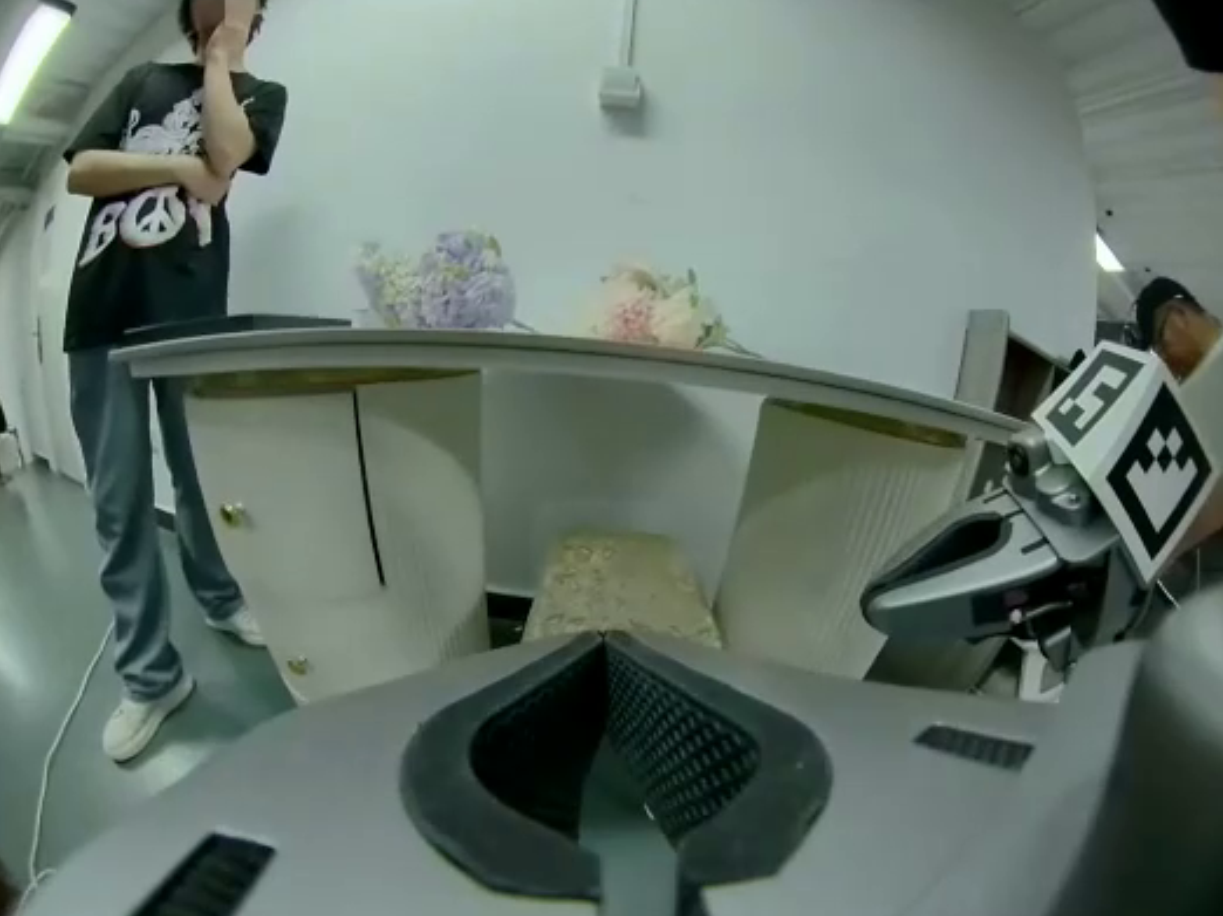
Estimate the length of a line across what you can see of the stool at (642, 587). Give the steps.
True size ≈ 24.4 cm
Endpoints: (541, 585), (705, 589)
Size in pixels = √((705 − 541)² + (589 − 585)²) = 164 px
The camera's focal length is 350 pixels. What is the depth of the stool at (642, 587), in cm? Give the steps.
Distance from the camera = focal length × true size ÷ size in pixels = 350 × 24.4 ÷ 164 = 52.1 cm
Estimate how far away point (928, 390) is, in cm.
73.1
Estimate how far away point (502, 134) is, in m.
0.59
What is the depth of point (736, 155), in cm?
60.3
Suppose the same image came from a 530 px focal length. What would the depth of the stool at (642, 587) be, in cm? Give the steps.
Distance from the camera = focal length × true size ÷ size in pixels = 530 × 24.4 ÷ 164 = 78.9 cm
